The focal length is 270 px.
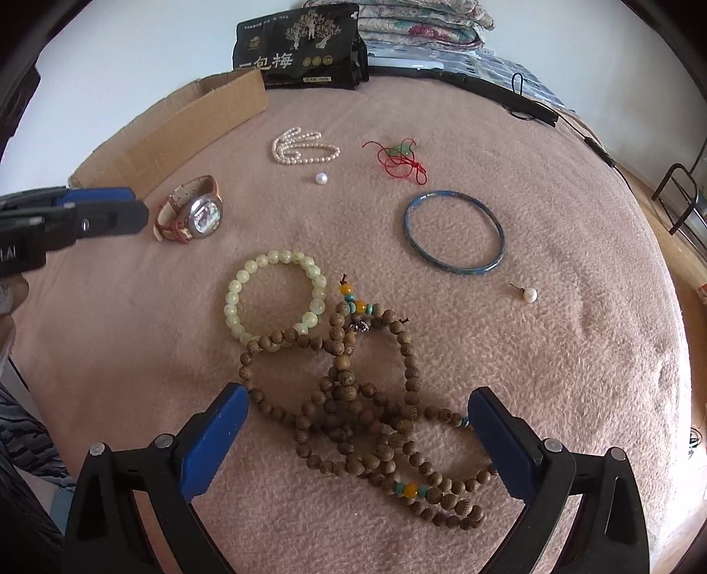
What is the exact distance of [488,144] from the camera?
22.3cm

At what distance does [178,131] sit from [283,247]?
0.640 ft

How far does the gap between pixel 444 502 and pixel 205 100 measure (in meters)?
0.37

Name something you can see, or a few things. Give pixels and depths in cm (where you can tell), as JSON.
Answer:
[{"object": "wooden bead strand", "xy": [366, 410]}, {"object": "pink blanket", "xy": [574, 353], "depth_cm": 12.0}]

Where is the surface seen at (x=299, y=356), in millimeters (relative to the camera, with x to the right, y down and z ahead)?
(-26, 25, 129)

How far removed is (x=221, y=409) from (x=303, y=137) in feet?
0.82

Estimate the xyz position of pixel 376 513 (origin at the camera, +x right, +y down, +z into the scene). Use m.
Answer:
(0.010, 0.092, 0.094)

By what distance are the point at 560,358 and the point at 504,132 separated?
0.28 meters

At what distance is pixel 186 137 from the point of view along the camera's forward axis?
0.20 metres

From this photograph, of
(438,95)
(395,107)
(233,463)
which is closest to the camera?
(233,463)

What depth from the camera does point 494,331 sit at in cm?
13.1

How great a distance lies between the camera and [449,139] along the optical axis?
0.22 meters

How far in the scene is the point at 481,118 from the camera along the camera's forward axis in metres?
0.26

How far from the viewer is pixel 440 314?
0.451 ft

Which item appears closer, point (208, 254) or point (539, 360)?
point (539, 360)

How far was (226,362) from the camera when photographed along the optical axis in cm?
12.8

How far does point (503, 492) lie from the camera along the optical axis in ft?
0.30

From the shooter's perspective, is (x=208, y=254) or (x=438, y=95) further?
(x=438, y=95)
